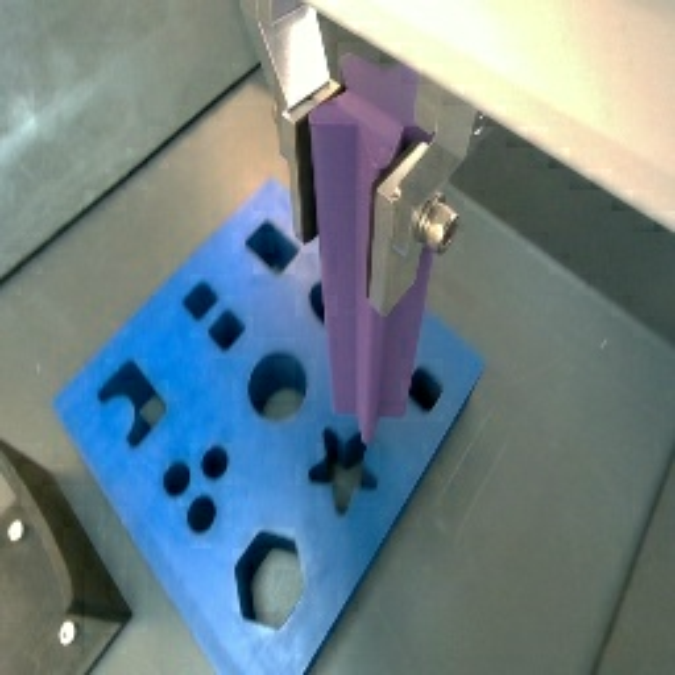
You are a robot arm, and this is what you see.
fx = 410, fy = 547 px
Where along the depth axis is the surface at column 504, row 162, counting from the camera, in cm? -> 37.5 cm
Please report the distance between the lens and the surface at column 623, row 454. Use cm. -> 32.1 cm
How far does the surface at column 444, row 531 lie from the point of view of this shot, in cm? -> 30.3 cm
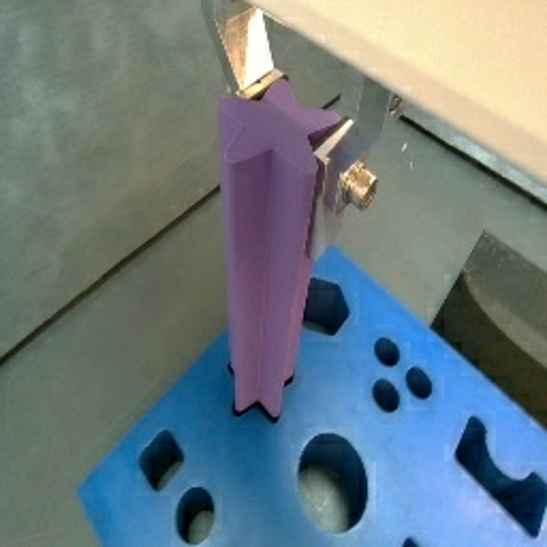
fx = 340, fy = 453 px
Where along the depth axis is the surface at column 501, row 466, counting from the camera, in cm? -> 20.9 cm
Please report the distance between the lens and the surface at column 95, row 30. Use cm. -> 31.6 cm
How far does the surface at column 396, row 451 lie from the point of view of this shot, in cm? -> 21.1 cm
